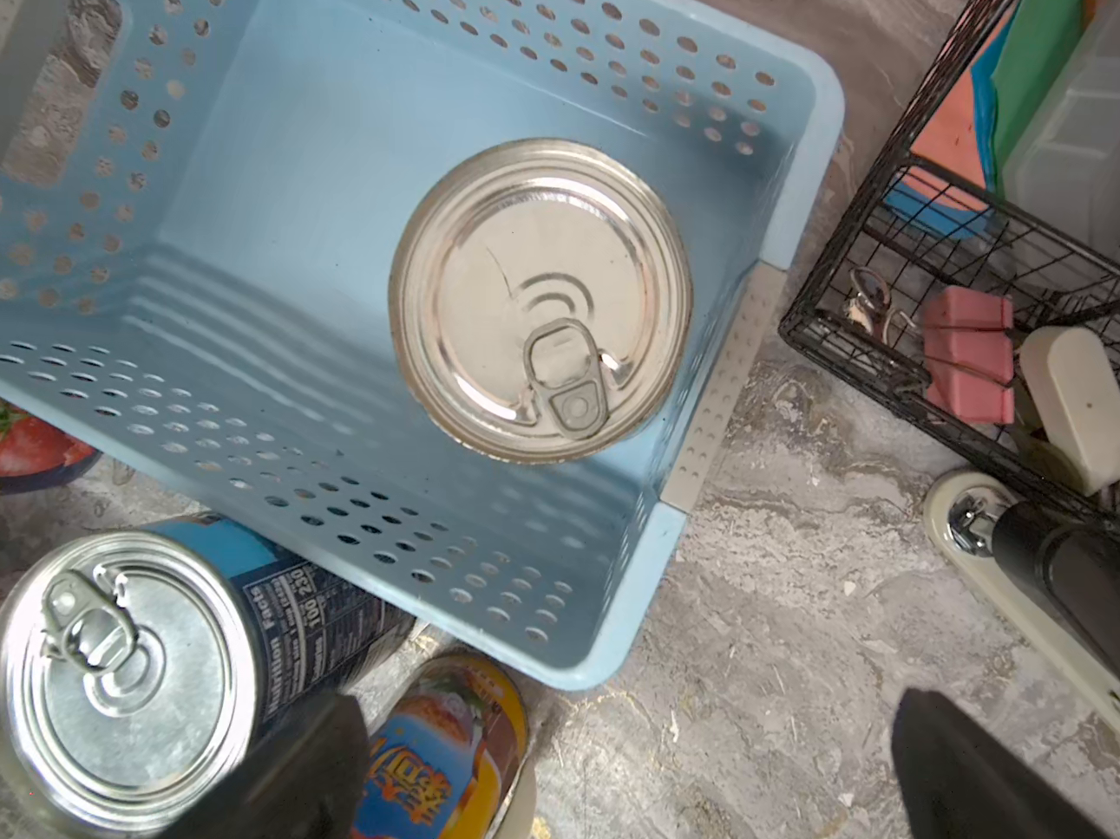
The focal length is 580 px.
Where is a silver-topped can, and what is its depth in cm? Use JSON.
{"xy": [538, 273], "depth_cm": 16.9}
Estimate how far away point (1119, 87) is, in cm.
18.1
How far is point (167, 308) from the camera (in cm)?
29.0
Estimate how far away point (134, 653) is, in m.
0.175
